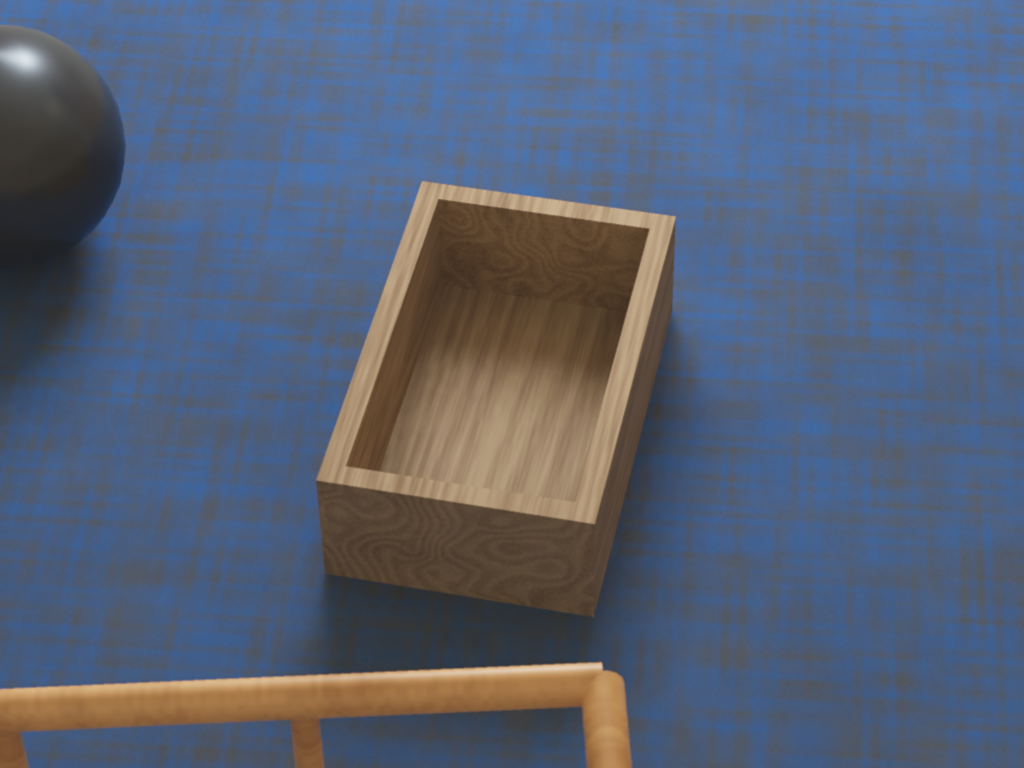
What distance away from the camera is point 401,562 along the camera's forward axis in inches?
28.62

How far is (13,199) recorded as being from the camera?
772 millimetres

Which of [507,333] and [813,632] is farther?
[507,333]

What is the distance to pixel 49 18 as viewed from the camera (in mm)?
890

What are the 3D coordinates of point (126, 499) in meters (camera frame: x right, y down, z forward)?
(-0.100, 0.030, 0.755)

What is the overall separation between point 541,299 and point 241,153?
0.354 feet

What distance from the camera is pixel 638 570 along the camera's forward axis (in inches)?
28.98

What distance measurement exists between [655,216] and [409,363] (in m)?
0.076

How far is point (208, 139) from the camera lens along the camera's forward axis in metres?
0.851

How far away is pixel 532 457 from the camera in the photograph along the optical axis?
0.759 meters

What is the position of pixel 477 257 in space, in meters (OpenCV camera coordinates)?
(-0.009, -0.034, 0.793)

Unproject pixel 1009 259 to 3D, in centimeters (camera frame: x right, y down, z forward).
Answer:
(13.8, -3.5, 81.2)

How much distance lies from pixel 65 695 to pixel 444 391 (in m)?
0.316

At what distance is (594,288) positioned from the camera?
31.16 inches

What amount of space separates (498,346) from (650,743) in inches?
5.33

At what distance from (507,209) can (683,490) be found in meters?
0.090

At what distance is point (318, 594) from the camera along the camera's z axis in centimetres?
73.2

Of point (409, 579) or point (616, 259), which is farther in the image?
point (616, 259)

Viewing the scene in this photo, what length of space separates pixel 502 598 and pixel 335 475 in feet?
0.177

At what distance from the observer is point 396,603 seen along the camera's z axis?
73.0cm
